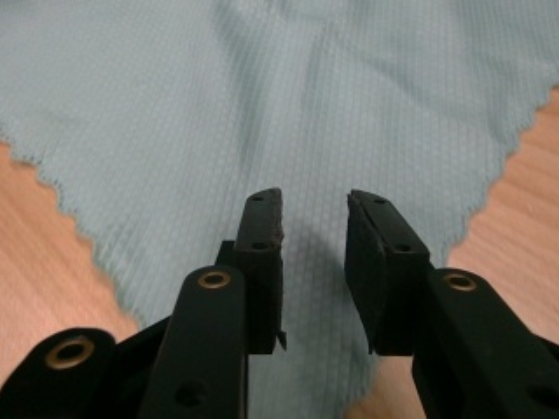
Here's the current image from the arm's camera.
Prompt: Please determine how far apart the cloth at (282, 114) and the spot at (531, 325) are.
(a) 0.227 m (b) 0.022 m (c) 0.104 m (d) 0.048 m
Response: (c) 0.104 m

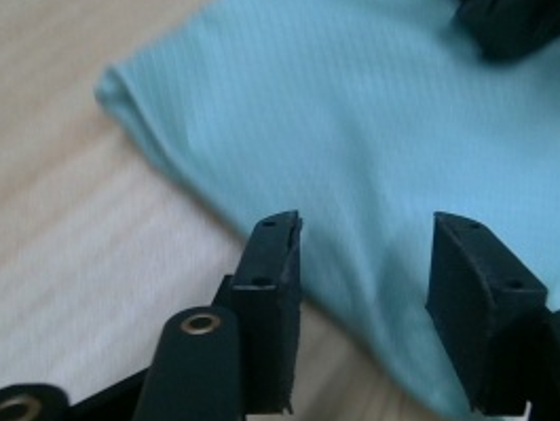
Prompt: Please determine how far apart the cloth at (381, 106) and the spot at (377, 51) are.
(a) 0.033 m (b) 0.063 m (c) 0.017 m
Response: (c) 0.017 m

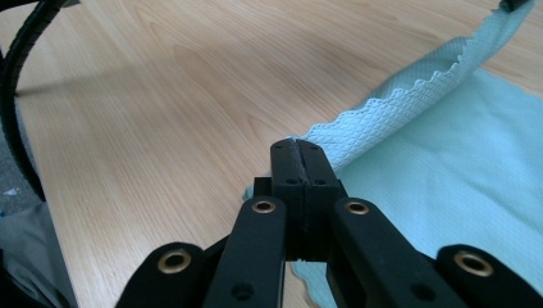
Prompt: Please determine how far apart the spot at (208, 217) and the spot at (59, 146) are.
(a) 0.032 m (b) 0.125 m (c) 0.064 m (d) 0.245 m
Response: (b) 0.125 m

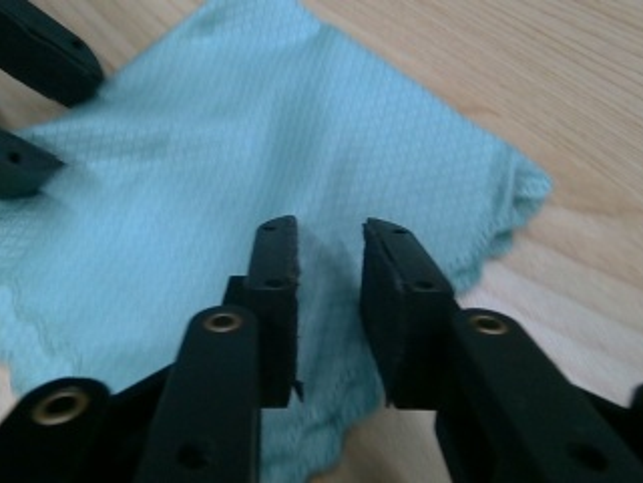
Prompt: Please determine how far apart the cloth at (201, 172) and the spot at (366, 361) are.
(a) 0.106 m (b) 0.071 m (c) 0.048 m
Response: (b) 0.071 m

